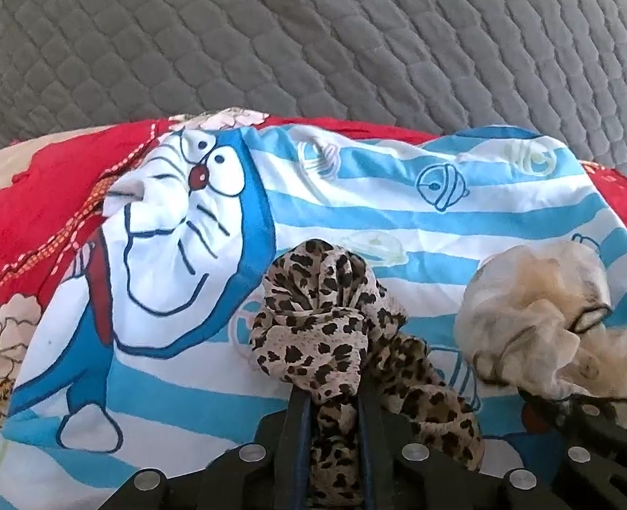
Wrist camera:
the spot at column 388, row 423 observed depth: 8 centimetres
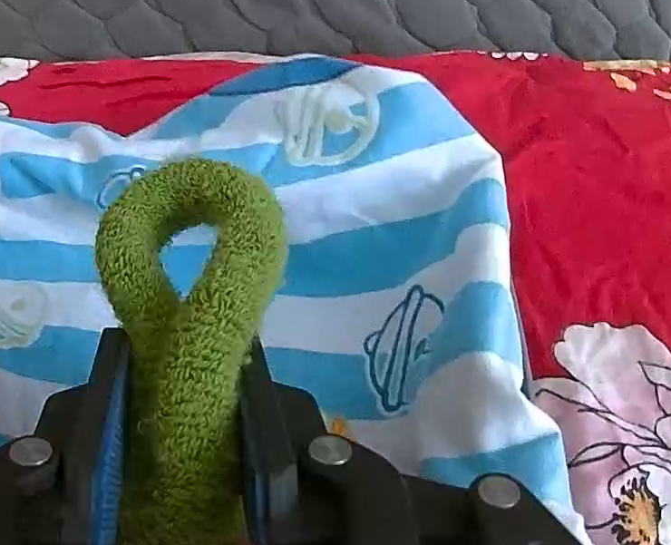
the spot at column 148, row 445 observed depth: 9 centimetres
